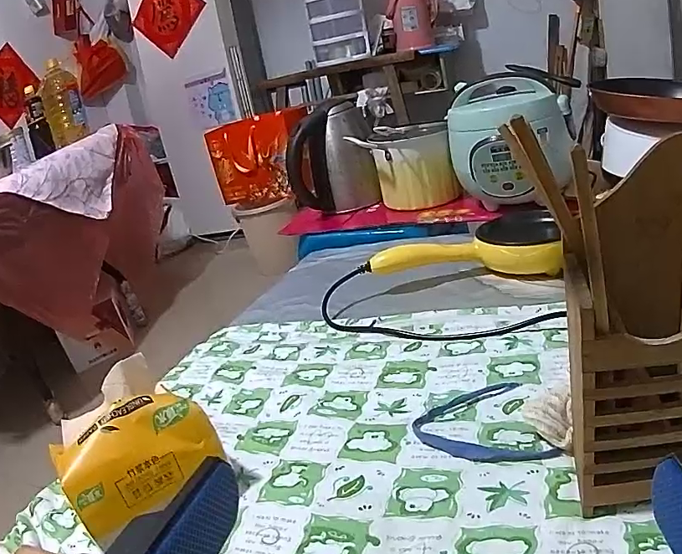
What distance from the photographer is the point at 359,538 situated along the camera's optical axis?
0.271 metres

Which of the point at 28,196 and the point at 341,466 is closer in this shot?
the point at 341,466

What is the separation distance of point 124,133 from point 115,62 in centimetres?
114.4

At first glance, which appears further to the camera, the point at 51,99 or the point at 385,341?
the point at 51,99

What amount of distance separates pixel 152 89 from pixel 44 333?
130.4cm

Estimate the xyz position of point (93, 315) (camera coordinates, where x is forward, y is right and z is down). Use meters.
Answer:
(1.753, -0.928, 0.121)

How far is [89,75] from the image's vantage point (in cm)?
244.7

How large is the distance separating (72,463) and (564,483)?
31.1 cm

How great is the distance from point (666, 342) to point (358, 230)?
29.88 inches

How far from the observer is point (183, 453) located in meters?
0.319

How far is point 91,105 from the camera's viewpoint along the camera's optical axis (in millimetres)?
2627

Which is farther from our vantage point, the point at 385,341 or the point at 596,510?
the point at 385,341

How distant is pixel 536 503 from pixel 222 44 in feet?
7.657

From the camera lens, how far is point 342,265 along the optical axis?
2.615 feet

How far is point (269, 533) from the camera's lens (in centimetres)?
29.1

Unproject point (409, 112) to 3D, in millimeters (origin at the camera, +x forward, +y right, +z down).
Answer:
(2056, 265, -686)

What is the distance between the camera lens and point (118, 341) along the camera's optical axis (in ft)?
6.014

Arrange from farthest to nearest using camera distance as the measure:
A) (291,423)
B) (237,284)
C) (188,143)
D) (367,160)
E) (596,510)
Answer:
(188,143), (237,284), (367,160), (291,423), (596,510)

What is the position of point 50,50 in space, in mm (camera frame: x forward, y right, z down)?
(2292, -1640, -1227)

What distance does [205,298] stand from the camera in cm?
203.8

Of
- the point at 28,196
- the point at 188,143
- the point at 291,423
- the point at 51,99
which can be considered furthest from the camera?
the point at 188,143

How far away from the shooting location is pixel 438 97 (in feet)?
6.665

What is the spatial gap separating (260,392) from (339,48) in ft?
6.080
